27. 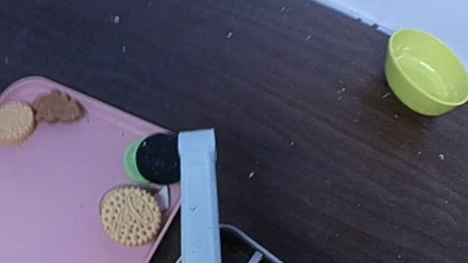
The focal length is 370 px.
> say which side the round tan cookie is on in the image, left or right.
Left
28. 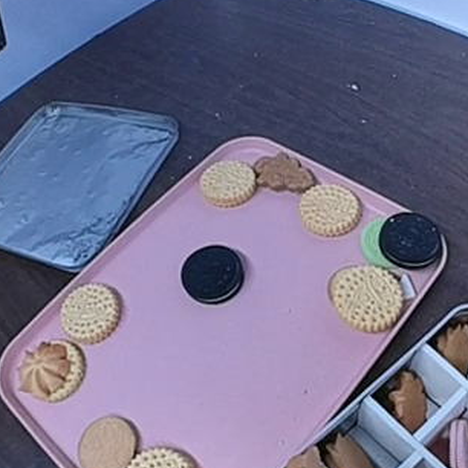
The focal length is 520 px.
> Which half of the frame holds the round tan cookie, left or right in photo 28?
Right
